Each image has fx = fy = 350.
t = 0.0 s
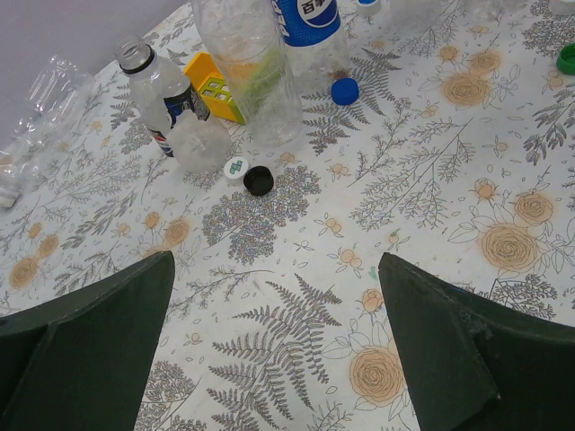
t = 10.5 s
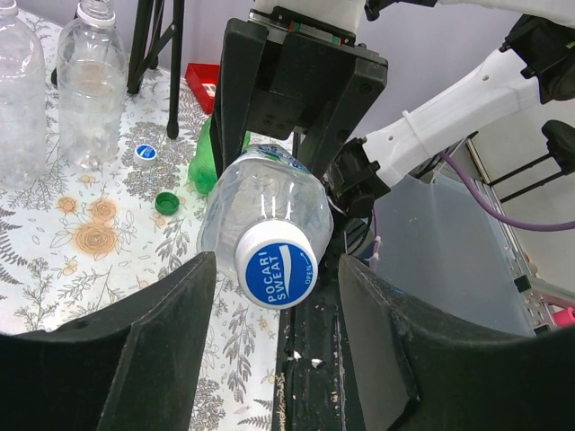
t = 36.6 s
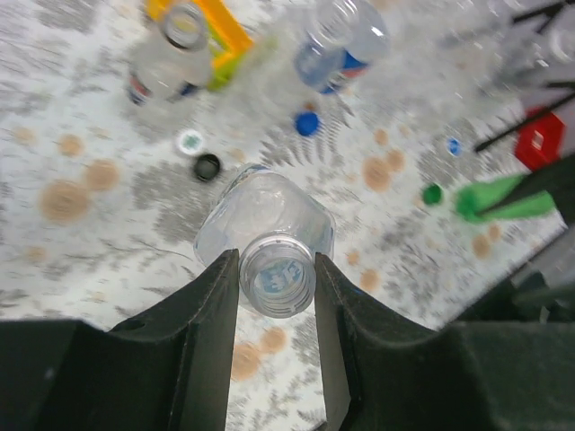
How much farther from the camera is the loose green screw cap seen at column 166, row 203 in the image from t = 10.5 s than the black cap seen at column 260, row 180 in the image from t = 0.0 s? 9.1 centimetres
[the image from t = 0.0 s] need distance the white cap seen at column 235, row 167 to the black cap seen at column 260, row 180 3.1 centimetres
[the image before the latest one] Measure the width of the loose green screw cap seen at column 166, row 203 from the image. 3.1 centimetres
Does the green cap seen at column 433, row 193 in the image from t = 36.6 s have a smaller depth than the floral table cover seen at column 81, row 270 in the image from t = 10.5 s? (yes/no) no
